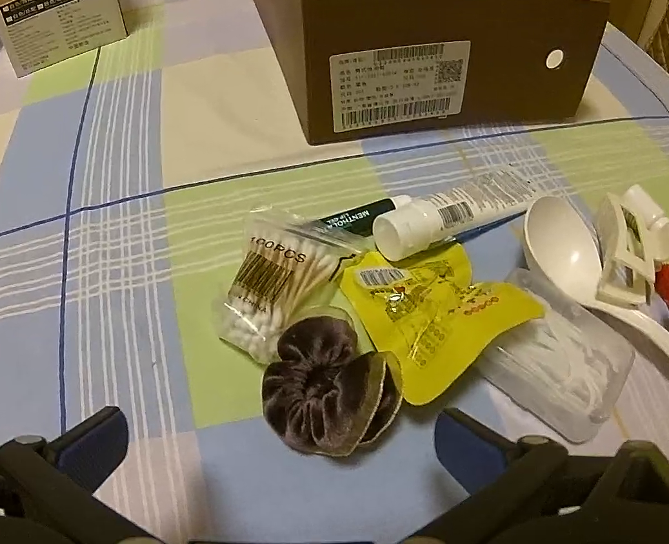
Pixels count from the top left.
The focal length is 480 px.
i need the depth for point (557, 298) 9 inches
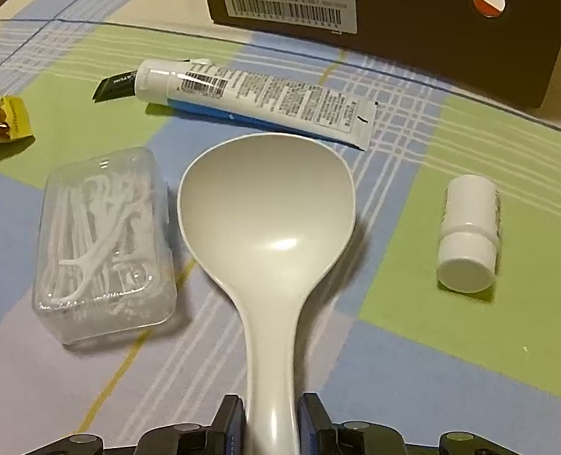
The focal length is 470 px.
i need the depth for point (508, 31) 9 inches
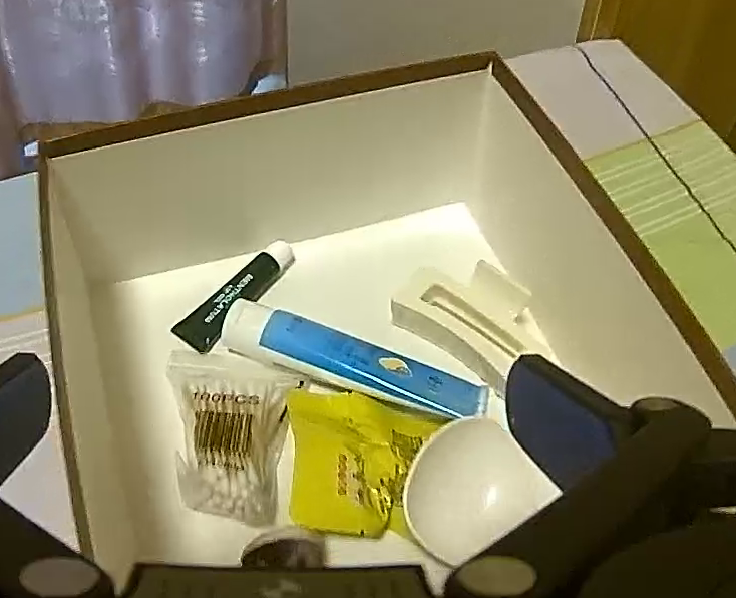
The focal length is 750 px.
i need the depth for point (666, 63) 26 inches
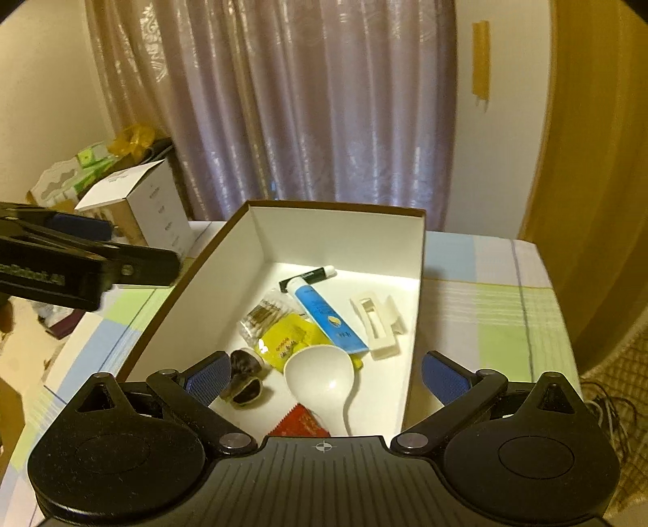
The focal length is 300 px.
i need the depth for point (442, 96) 38 inches
